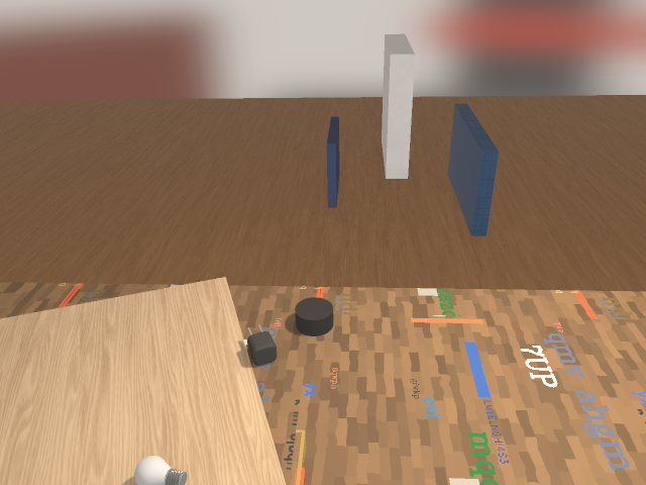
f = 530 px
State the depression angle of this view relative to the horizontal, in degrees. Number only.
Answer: 30
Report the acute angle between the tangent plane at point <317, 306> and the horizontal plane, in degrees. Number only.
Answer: 0
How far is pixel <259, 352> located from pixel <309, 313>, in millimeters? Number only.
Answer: 83
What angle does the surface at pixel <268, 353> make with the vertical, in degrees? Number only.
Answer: 1
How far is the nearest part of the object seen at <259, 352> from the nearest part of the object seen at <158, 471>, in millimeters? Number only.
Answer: 149
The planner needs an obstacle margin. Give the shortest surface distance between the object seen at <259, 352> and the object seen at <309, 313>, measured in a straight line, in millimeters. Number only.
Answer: 42
